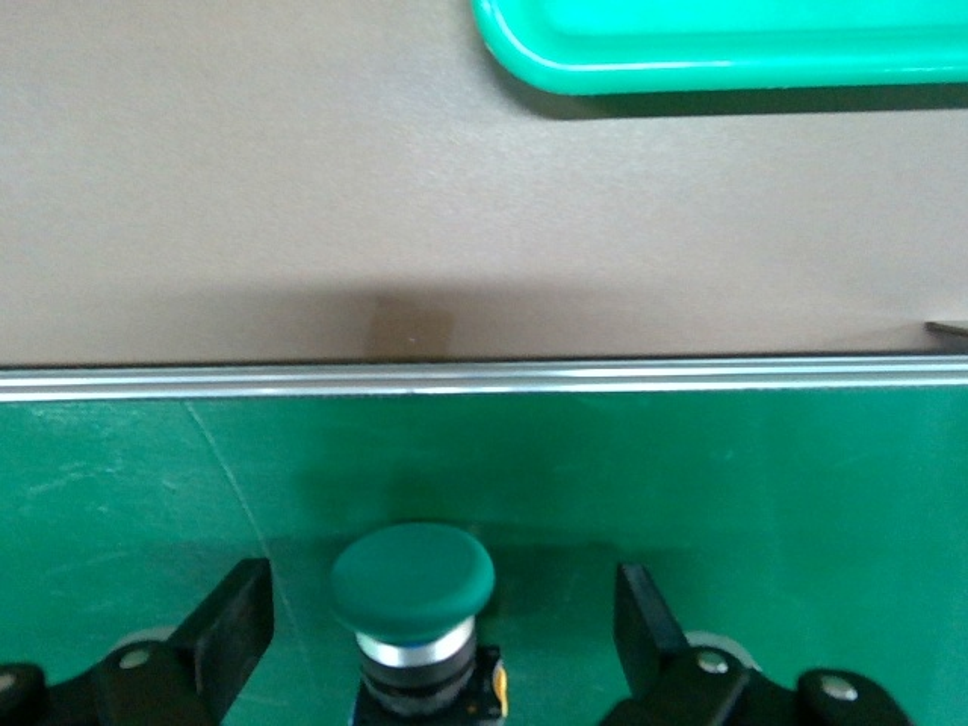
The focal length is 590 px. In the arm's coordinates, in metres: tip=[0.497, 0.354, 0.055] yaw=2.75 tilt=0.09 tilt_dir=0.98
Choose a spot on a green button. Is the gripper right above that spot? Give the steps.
Green button: at (412, 581)
Where the gripper would land: (449, 578)
Gap right in the image: about -0.006 m
Gap up in the image: about 0.015 m
Image right, in the arm's axes = (cos(yaw), sin(yaw)) = (cos(2.75), sin(2.75)) = (-0.924, 0.382)
Image up, in the arm's axes = (-sin(yaw), cos(yaw)) = (-0.382, -0.924)
Move = gap right * image right + gap up * image up = -0.006 * (-0.924, 0.382) + 0.015 * (-0.382, -0.924) = (0.000, -0.016) m
Target = tip + move = (0.497, 0.354) + (0.000, -0.016) = (0.497, 0.338) m
Distance to move = sqrt(0.000^2 + (-0.016)^2) = 0.016 m
Lined up (within 0.02 m)? 0.016 < 0.02, so yes
